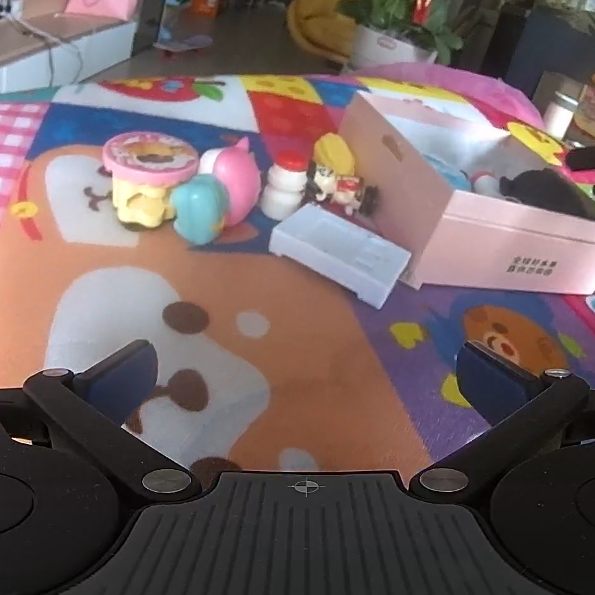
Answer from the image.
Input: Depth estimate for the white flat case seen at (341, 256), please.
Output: 26.5 cm from the camera.
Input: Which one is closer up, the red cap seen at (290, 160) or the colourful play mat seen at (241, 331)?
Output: The colourful play mat is the nearer one.
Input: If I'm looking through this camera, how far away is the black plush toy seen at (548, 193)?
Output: The depth is 35.9 cm.
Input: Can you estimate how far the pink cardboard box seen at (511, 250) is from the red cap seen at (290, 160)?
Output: I get 16.0 cm.
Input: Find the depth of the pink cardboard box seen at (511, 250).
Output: The depth is 29.8 cm.
